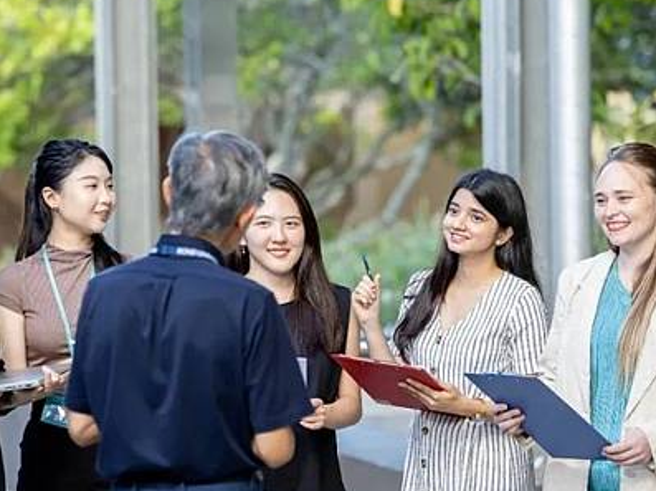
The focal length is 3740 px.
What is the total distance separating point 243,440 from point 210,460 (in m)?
0.11

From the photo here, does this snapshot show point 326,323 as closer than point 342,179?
Yes

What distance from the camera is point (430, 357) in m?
10.5

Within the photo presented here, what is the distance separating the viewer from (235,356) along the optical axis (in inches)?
311

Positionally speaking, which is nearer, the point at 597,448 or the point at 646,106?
the point at 597,448

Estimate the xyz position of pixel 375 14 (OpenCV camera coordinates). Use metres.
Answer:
(0.39, -1.87, 30.20)

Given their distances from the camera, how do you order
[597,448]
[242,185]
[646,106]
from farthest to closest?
[646,106] > [597,448] > [242,185]

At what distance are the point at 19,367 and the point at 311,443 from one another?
0.87 m

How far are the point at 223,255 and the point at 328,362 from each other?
8.43ft

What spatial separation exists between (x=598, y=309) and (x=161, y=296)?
8.24 ft

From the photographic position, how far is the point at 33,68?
4750cm

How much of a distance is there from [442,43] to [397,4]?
82 centimetres

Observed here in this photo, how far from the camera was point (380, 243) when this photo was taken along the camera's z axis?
4488 centimetres

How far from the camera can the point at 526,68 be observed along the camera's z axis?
1374 centimetres

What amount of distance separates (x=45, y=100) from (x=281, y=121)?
372cm

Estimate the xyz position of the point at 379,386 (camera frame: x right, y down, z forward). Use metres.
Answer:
(0.14, 0.38, 9.99)

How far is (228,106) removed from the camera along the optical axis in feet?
83.8

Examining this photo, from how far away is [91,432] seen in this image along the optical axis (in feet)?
27.7

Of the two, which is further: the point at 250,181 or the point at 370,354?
the point at 370,354

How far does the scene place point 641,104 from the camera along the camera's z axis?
35.0m

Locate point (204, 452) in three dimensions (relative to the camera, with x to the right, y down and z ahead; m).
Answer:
(-0.26, 0.44, 7.94)

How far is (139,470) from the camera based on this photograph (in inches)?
315

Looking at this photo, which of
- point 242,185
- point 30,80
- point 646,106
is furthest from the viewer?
point 30,80
